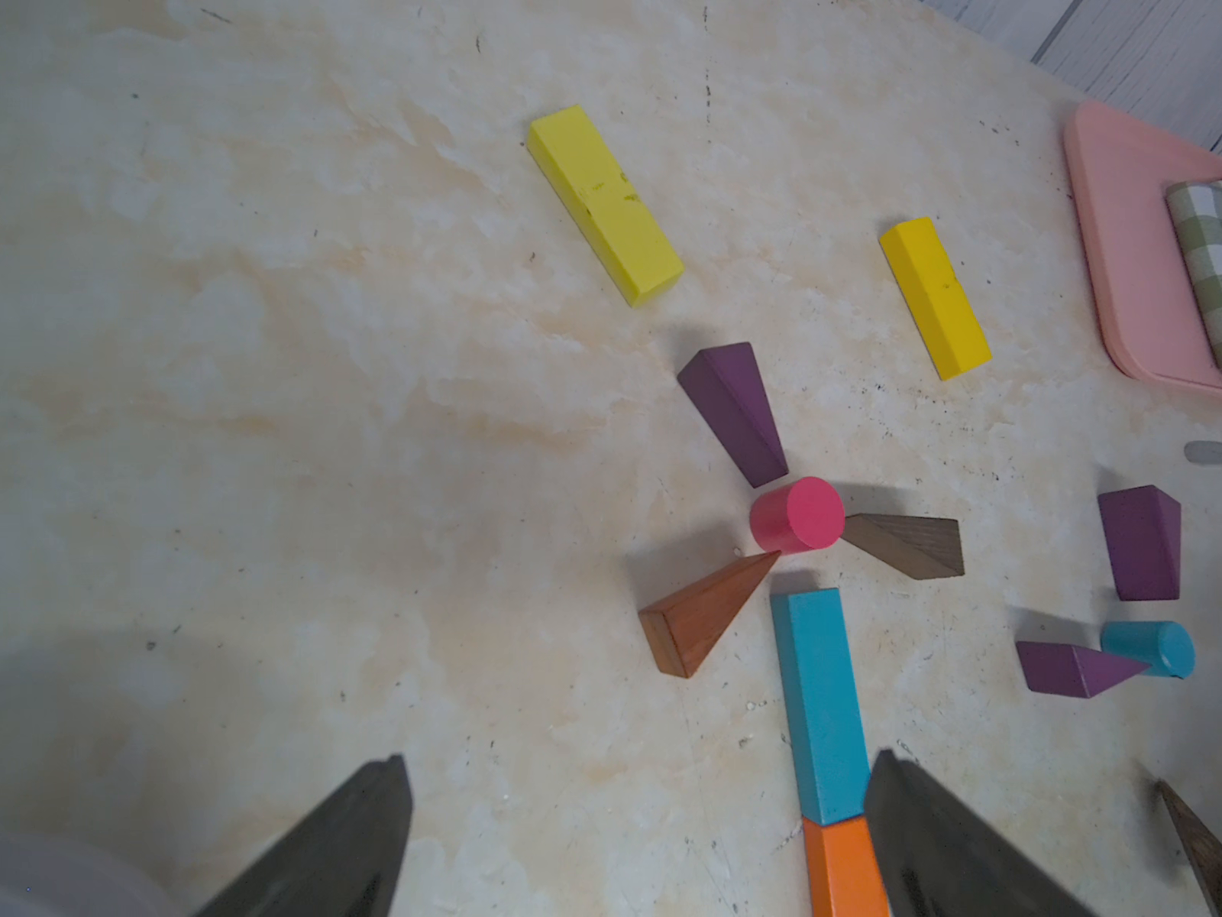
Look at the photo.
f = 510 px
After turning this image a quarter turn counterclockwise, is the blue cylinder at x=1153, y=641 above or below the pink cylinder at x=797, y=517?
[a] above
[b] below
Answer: a
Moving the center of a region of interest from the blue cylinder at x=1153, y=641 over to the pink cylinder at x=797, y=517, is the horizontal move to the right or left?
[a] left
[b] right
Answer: a
